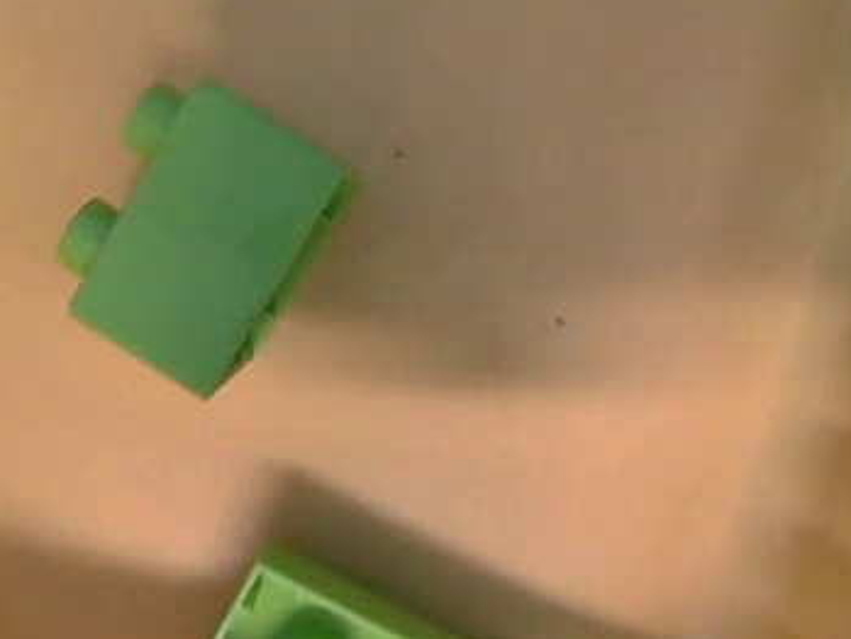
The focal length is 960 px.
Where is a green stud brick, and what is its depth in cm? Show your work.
Pixel: (191, 271)
Endpoints: (125, 344), (265, 115)
Size in the image = √((265 - 125)² + (344 - 115)²) = 268 px
Real size ≈ 3.0 cm
Distance from the camera = focal length · real size / size in the image = 960 · 3.0 / 268 = 10.7 cm
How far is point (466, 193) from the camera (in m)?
0.138
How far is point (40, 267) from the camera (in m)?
0.138
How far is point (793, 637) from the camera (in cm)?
14.2
